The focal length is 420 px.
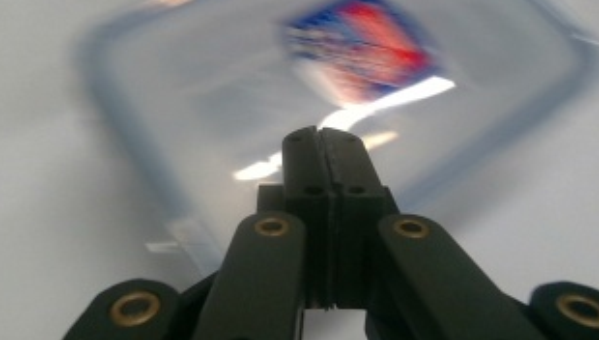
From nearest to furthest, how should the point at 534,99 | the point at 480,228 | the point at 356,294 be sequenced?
the point at 356,294
the point at 480,228
the point at 534,99

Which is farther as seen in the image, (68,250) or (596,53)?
(596,53)

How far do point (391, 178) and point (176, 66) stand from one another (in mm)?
130

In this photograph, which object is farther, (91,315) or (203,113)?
(203,113)

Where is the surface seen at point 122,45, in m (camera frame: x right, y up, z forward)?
(-0.097, 0.069, 0.227)

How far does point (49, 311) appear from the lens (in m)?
0.167

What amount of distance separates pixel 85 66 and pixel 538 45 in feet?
0.906

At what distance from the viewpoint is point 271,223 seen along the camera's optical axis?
0.081 metres

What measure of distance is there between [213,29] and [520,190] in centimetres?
19.3

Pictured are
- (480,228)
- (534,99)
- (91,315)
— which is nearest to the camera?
(91,315)

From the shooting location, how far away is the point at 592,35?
0.287 m

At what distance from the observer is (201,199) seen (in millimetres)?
198

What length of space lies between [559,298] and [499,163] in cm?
18.6

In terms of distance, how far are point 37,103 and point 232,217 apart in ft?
0.378

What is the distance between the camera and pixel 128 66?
22.3cm

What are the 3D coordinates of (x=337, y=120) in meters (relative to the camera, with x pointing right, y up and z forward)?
(0.020, 0.027, 0.228)

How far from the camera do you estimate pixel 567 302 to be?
6.2 cm

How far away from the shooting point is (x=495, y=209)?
0.221 m

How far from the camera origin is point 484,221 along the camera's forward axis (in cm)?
21.7

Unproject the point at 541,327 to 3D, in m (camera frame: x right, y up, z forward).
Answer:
(0.035, -0.022, 0.060)

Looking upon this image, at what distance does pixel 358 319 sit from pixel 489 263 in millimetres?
74

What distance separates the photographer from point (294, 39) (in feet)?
0.810

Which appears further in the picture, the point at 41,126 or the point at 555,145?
the point at 555,145
